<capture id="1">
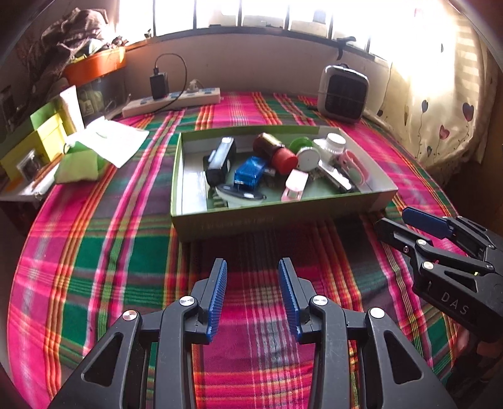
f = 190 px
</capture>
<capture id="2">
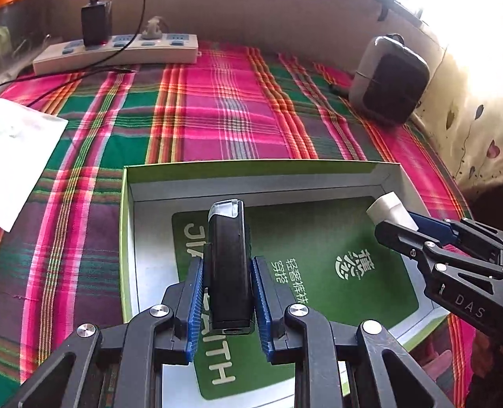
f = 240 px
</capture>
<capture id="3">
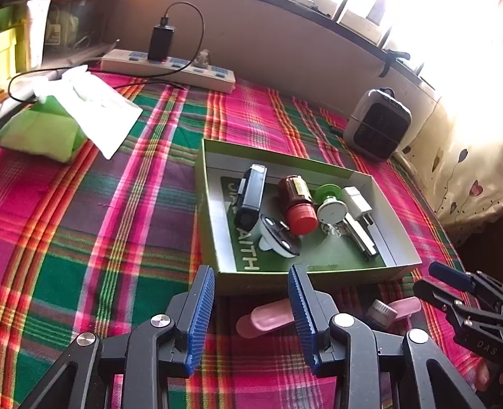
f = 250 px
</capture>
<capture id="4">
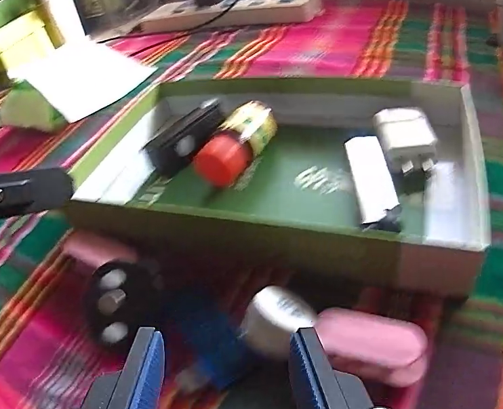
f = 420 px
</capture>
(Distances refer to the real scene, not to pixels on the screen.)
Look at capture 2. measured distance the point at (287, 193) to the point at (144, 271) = 12 centimetres
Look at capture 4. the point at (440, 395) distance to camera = 15 centimetres
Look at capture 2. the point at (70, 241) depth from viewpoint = 12 centimetres
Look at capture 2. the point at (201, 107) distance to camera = 23 centimetres
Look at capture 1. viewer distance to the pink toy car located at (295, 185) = 18 centimetres
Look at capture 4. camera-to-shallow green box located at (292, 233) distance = 19 centimetres
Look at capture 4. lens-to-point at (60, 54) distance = 42 centimetres
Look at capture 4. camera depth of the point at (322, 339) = 16 centimetres
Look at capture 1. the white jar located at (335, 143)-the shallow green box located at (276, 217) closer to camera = The shallow green box
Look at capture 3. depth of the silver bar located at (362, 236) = 27 centimetres
